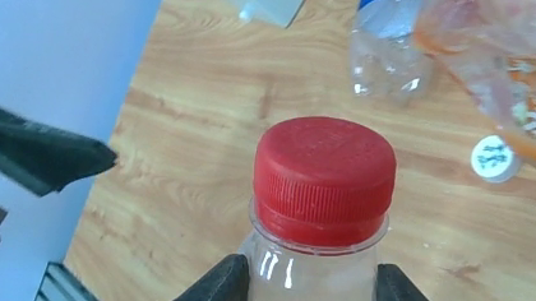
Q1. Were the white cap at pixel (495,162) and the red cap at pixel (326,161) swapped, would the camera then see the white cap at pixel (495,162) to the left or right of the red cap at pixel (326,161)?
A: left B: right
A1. A

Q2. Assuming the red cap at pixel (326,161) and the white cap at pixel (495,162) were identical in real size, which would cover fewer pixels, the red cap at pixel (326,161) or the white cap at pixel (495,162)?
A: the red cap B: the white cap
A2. B

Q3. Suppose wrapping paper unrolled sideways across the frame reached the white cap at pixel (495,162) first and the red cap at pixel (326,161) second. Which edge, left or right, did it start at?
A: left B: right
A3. B

